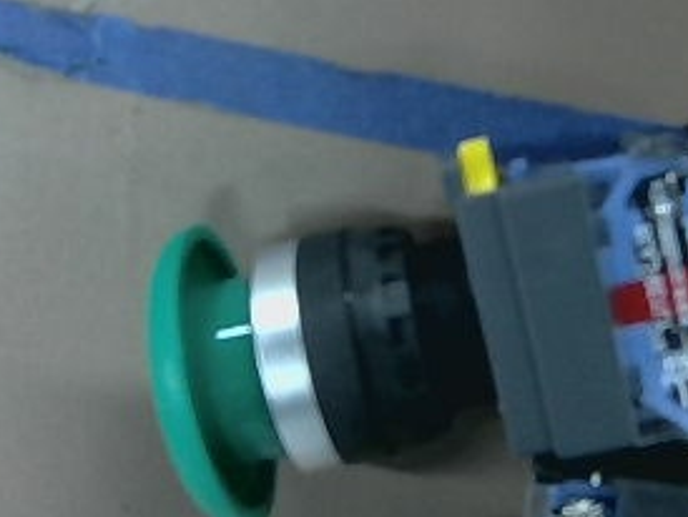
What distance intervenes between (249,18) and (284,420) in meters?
0.058

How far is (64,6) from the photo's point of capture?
170 millimetres

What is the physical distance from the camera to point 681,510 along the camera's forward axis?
13.1 centimetres

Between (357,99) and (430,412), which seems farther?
(357,99)

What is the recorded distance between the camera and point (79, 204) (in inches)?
6.83

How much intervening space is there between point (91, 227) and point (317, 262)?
45mm

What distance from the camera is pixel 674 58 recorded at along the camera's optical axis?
0.155 m

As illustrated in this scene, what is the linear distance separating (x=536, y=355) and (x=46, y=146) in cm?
8.0

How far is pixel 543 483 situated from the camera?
13.7 cm

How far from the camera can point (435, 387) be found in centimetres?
14.1

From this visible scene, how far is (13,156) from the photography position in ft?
0.572

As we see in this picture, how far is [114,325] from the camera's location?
0.175m

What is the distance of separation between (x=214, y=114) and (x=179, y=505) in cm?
5.8

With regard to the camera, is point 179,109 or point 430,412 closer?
point 430,412

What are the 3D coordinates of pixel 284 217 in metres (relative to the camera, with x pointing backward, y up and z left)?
(-0.168, 0.006, 0.008)

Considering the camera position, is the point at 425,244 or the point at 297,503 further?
the point at 297,503

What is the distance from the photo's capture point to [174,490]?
0.177 metres

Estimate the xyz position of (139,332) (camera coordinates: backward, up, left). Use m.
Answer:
(-0.174, -0.011, 0.029)

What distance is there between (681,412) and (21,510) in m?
0.101

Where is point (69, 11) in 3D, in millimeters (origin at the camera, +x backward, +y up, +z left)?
(-170, 35, 39)

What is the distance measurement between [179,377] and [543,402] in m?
0.042
